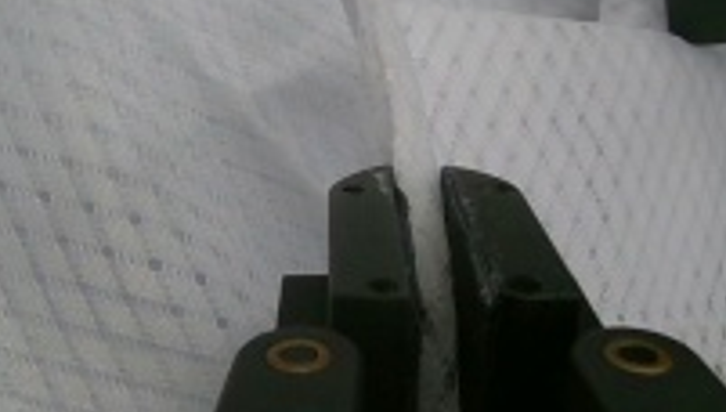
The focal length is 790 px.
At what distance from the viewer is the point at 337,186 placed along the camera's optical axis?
0.349 ft

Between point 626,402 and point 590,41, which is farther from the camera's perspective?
point 590,41

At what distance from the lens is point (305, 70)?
6.54 inches

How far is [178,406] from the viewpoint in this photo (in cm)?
13.0

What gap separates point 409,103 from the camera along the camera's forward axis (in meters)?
0.124

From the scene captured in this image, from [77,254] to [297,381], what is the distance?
76mm

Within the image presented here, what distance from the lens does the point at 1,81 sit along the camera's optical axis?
0.136 meters

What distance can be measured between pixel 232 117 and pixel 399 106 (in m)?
0.048

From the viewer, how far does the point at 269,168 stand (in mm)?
157

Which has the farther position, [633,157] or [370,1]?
[633,157]

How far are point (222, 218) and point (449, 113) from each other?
0.052 m

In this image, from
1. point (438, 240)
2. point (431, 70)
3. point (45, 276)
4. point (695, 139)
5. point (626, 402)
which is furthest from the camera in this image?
point (695, 139)

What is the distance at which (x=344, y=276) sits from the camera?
0.274 ft

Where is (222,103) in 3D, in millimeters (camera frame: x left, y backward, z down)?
(29, -158, -21)

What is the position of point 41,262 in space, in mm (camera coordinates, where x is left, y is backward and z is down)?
(54, -129, 9)

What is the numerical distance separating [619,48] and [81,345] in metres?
0.133

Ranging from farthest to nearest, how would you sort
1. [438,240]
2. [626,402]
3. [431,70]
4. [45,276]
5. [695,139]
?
[695,139] > [431,70] > [45,276] > [438,240] > [626,402]

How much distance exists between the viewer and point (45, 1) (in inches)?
5.69

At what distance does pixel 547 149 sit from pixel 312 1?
0.061m

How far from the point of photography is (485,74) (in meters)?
0.168

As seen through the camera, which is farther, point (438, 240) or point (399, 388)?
point (438, 240)

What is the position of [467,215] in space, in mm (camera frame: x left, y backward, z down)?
(-13, -96, 1)

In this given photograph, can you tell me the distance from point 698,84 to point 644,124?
2.4 centimetres
